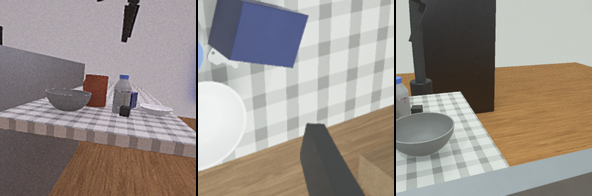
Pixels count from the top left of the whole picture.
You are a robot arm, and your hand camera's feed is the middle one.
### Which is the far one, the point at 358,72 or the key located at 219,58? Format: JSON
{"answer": "point at 358,72"}

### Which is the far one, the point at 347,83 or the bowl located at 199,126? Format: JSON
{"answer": "point at 347,83"}

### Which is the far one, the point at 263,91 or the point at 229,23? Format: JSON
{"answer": "point at 263,91"}

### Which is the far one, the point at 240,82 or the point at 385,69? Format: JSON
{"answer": "point at 385,69"}

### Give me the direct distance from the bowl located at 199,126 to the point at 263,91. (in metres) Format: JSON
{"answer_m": 0.088}

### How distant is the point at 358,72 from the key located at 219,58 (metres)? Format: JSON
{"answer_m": 0.210}

